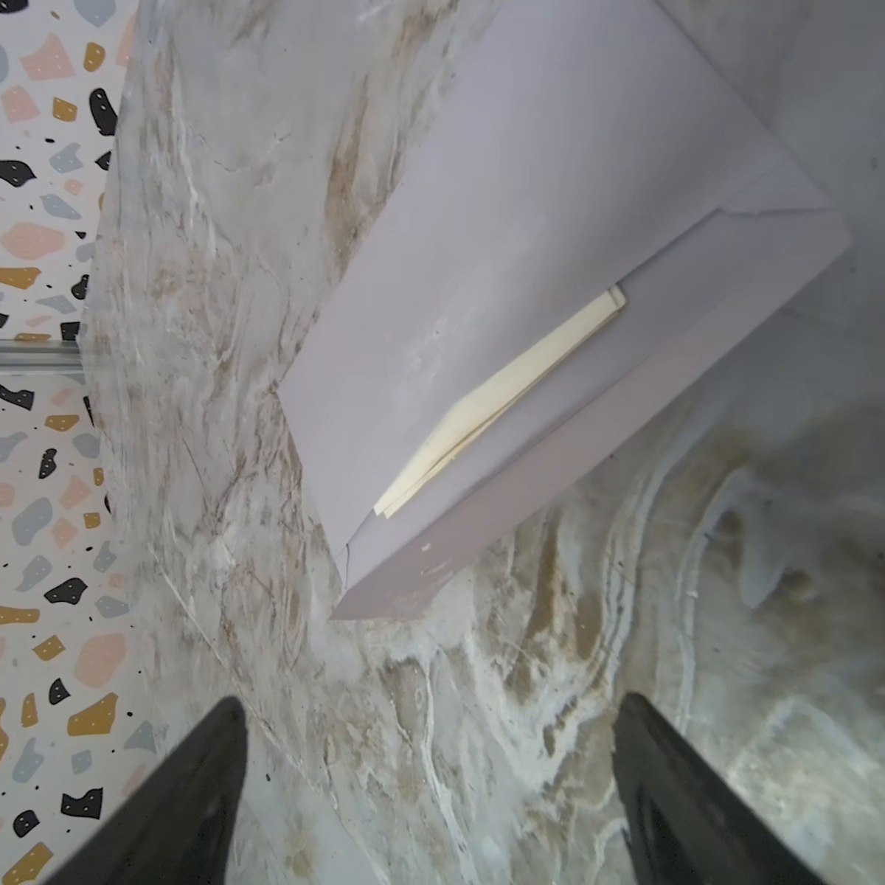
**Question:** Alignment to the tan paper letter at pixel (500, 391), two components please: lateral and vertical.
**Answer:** 25 millimetres to the right and 26 millimetres up, then it's aligned.

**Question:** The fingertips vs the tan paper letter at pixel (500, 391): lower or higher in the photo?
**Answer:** In the photo, the fingertips appear lower than the tan paper letter at pixel (500, 391).

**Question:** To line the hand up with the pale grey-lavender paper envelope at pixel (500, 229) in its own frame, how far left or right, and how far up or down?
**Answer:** To line the gripper up with the pale grey-lavender paper envelope at pixel (500, 229) in its own frame, it should move 24 millimetres to the right and 72 millimetres up.

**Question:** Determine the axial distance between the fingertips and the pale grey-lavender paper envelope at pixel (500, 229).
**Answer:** About 109 millimetres.

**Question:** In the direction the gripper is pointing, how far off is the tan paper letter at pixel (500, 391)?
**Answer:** 92 millimetres more.

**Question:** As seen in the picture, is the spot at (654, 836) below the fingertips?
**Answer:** Yes.

